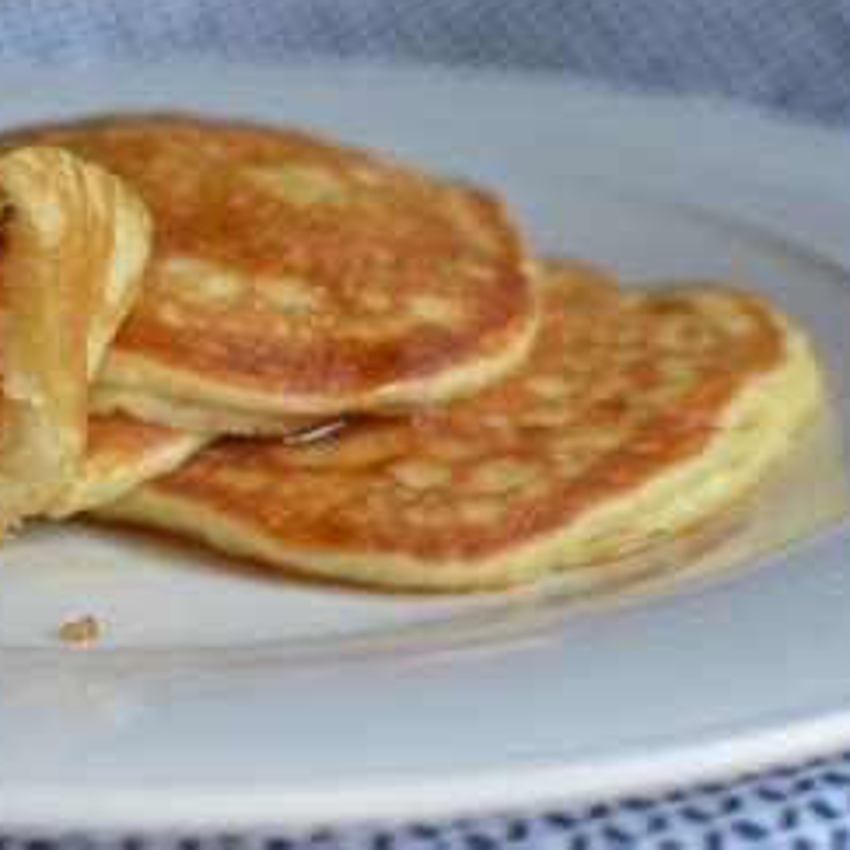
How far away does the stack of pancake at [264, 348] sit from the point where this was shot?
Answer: 44.0 cm
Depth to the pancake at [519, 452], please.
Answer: 44.1 cm
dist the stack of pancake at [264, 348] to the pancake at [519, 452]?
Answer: 3.3 cm
